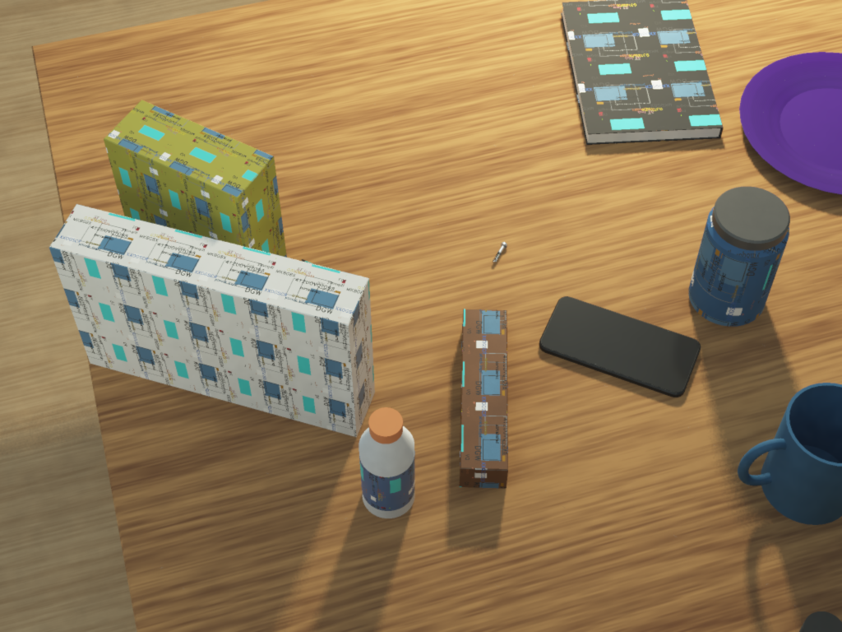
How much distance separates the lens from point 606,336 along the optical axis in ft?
4.46

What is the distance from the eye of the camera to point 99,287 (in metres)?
1.22

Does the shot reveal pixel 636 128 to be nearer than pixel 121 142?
No

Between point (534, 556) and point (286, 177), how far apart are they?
545mm

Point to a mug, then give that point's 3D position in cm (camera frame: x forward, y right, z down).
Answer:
[795,468], at (118.4, 34.0, 13.8)

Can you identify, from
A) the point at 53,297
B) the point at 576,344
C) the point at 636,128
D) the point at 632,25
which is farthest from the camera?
the point at 53,297

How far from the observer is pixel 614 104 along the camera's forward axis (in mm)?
1548

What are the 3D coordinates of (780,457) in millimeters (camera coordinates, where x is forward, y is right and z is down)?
(1201, 331, 131)

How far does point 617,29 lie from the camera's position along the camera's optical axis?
162.8cm

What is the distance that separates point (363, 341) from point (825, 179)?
1.990ft

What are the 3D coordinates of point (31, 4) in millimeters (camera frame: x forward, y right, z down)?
(2595, -774, -619)

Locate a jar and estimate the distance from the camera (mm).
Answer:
(739, 256), 1280 mm

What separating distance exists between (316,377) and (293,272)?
11.0 cm

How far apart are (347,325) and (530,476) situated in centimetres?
25.8

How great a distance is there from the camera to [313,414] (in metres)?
1.28

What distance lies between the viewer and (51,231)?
224.3 cm

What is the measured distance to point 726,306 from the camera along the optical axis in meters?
1.34

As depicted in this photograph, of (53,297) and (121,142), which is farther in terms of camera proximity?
(53,297)

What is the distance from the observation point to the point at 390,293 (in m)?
1.40
